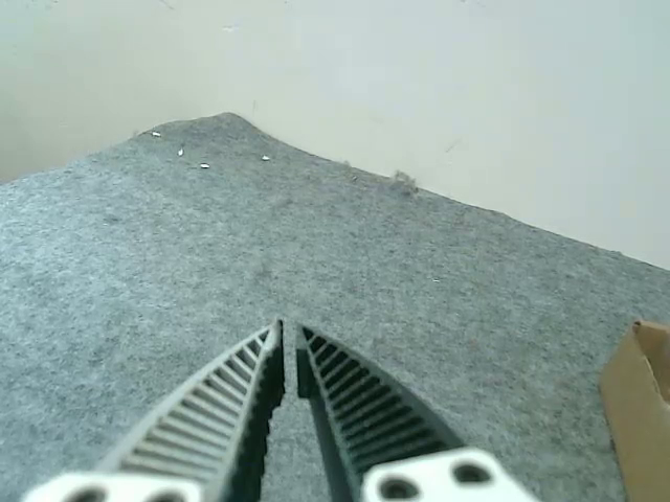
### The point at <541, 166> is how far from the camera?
Approx. 50.7 cm

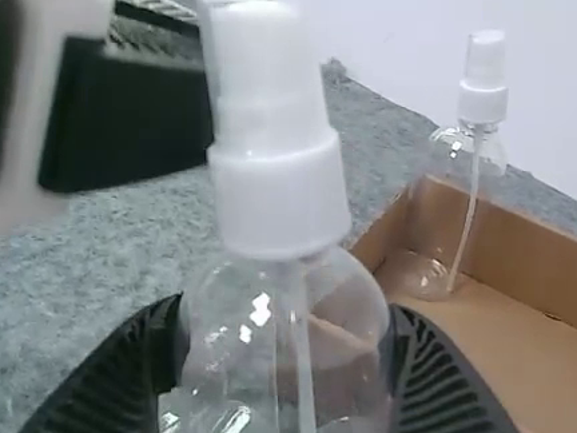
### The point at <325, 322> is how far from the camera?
Approx. 10.3 cm

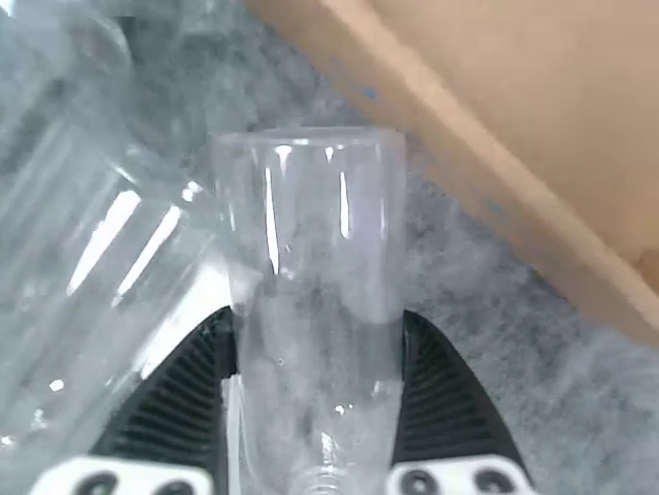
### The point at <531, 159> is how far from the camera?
Approx. 16.5 cm

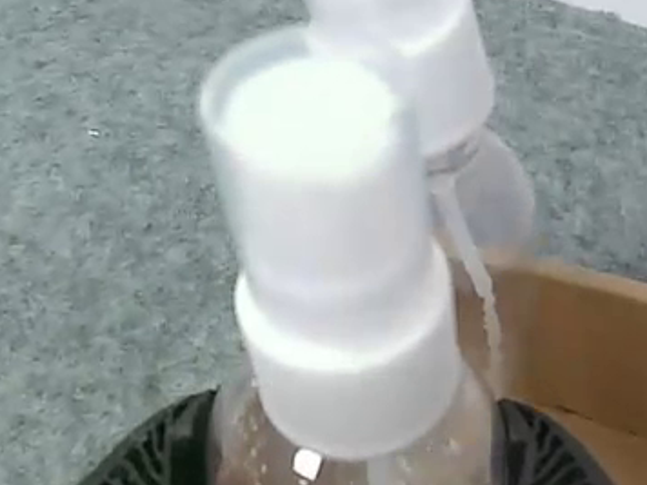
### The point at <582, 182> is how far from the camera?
Approx. 25.7 cm

